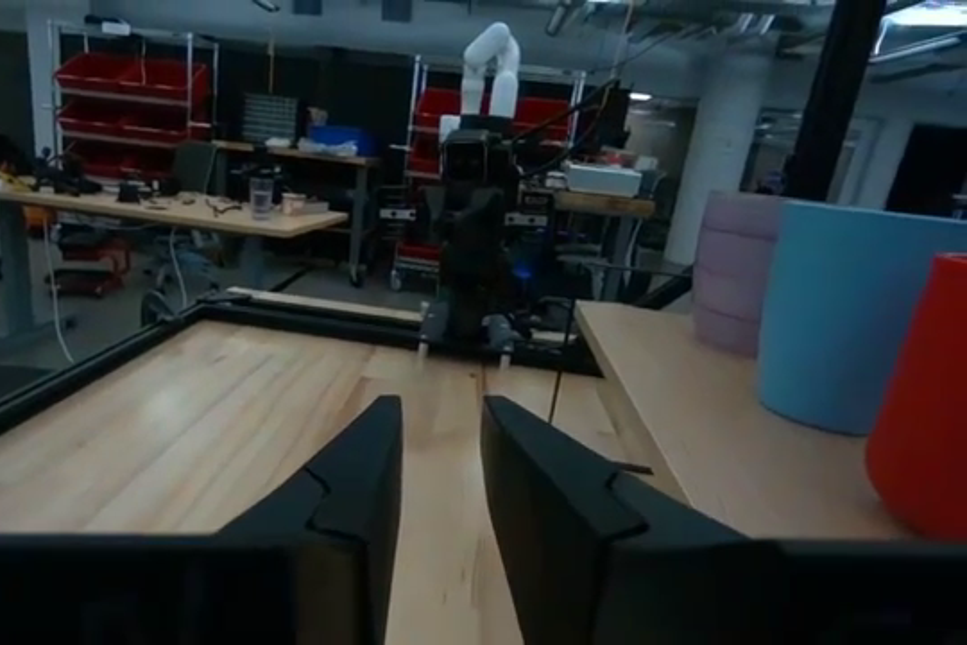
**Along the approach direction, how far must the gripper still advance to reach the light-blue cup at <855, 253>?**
14.7 centimeters.

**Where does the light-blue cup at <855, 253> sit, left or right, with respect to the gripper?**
Right!

